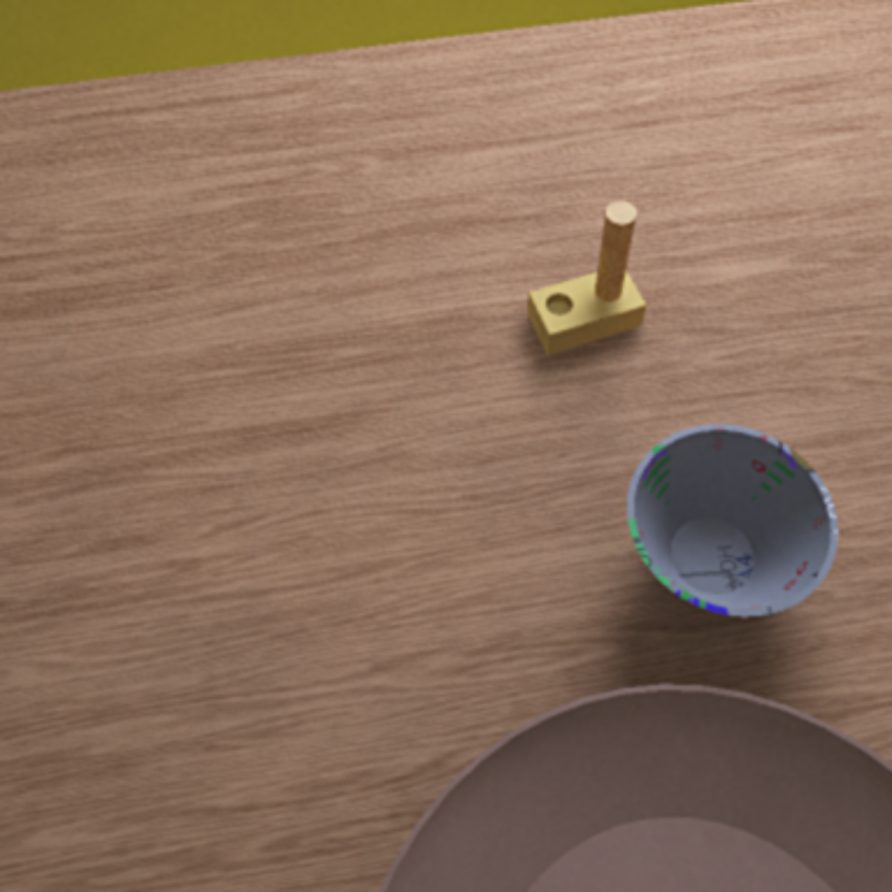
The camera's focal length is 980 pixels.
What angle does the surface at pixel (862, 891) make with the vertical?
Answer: 64°
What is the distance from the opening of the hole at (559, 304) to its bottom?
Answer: 0.8 centimetres
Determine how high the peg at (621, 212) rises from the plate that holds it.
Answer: 6.7 centimetres
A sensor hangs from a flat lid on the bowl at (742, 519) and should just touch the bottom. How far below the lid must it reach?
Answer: 4.8 centimetres
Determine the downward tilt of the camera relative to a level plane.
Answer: 61°
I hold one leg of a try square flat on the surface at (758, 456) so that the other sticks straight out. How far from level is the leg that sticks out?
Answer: 25°
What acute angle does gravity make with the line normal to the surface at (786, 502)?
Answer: 63°
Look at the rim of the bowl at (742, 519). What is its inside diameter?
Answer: 9.1 centimetres
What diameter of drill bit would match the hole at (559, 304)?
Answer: 1.6 centimetres
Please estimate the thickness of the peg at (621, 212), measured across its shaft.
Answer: 1.6 centimetres
